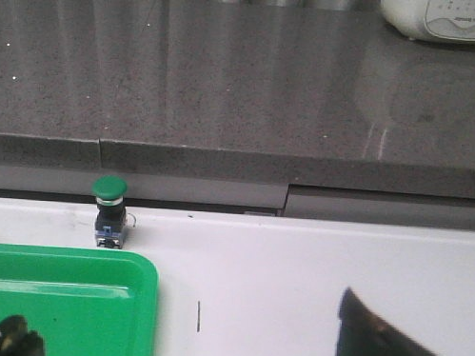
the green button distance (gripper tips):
390 mm
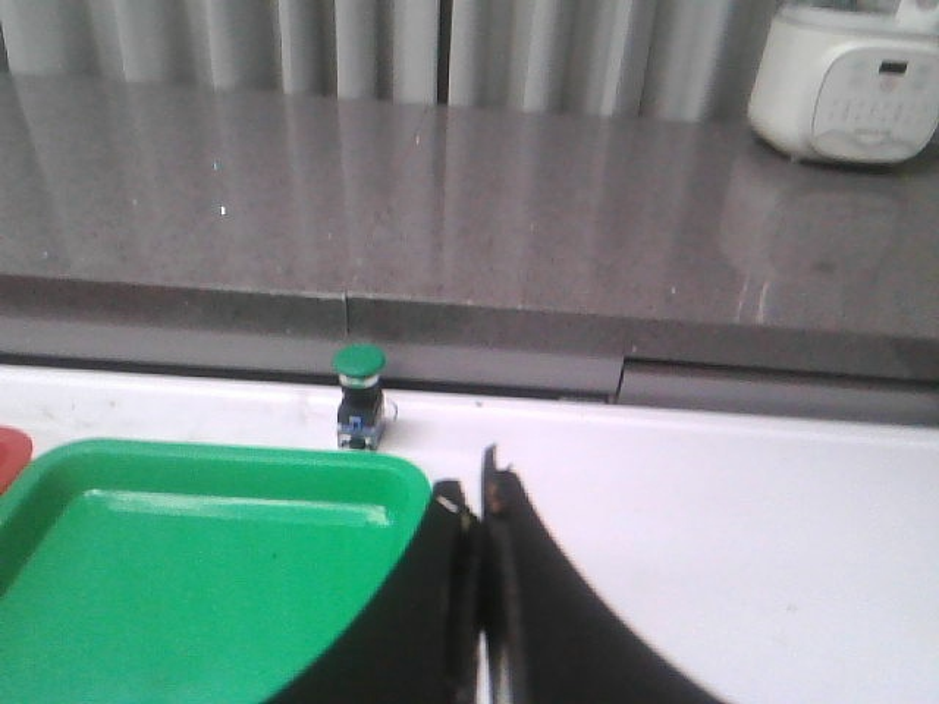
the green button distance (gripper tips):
411 mm
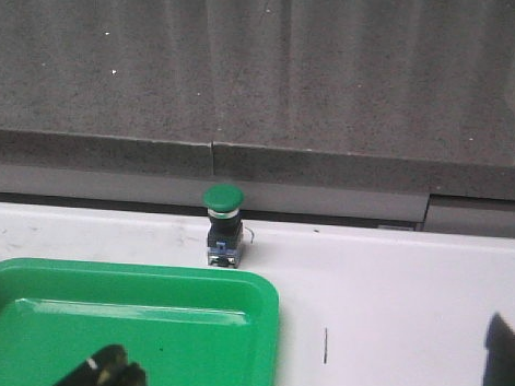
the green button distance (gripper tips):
390 mm
